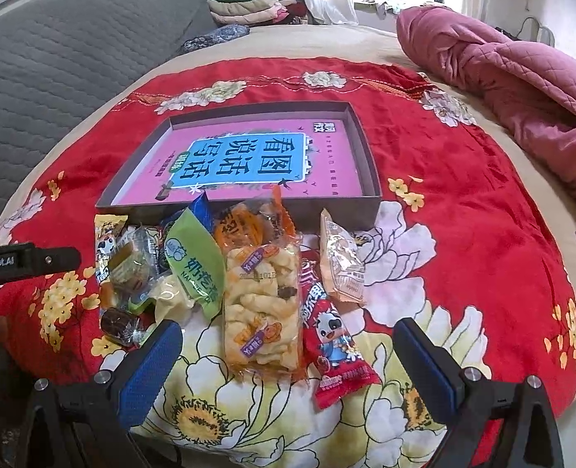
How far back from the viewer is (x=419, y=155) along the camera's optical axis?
0.951ft

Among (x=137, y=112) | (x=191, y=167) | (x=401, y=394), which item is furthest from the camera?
(x=137, y=112)

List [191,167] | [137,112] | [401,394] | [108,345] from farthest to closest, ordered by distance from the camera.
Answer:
[137,112] → [191,167] → [108,345] → [401,394]

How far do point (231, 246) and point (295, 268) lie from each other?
0.208 ft

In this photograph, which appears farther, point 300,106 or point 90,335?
point 300,106

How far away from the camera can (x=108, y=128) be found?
430 mm

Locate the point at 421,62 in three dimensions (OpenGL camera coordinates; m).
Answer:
(0.412, 0.544, -0.580)

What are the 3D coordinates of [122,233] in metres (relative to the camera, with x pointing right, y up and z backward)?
(-0.173, 0.003, -0.226)

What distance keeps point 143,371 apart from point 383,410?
14.2cm

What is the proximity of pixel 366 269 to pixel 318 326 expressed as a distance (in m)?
0.07

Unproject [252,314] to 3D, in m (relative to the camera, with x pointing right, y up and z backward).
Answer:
(-0.021, -0.048, -0.145)

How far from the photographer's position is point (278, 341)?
0.14 metres

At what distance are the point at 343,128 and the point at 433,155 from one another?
5.29 inches

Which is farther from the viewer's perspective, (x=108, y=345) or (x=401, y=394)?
(x=108, y=345)

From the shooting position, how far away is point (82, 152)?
0.37 metres

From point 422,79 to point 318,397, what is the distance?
586mm

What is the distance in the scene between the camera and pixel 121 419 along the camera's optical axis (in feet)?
0.15

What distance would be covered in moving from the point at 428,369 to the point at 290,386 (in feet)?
0.32

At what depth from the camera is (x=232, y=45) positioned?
91.2 cm

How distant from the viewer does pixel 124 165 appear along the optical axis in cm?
28.1

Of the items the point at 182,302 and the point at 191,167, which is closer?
the point at 182,302

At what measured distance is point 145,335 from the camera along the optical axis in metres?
0.16

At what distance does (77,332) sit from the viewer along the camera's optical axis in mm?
154
